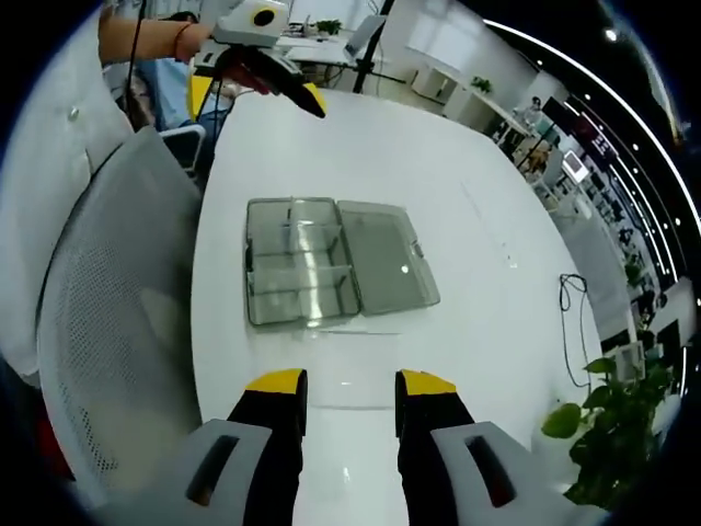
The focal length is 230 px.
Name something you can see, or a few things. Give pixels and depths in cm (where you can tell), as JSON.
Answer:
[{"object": "box", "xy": [298, 263], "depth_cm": 29.4}, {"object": "grey chair", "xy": [121, 318]}]

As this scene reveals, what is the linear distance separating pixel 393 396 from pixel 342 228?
216mm

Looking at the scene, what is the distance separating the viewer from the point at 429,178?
488 millimetres

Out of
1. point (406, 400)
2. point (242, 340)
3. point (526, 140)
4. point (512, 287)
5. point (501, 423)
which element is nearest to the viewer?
point (406, 400)

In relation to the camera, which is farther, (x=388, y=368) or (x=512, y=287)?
(x=512, y=287)

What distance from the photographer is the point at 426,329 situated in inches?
11.78

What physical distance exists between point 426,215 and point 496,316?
0.749 ft

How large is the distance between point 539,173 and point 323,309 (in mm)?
4573

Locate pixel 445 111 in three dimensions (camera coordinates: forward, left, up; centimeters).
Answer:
(304.8, -160.1, 268.5)

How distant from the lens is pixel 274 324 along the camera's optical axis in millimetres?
206

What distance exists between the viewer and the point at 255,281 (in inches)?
9.47

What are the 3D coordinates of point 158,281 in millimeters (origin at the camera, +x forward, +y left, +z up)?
(206, 230, -15)

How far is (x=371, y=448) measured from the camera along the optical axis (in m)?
0.205

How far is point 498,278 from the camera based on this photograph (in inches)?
15.59

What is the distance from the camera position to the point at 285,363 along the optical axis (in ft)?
0.760

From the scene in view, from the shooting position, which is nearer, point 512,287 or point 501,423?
point 501,423

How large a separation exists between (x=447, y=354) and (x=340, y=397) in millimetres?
160

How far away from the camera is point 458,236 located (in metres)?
0.413
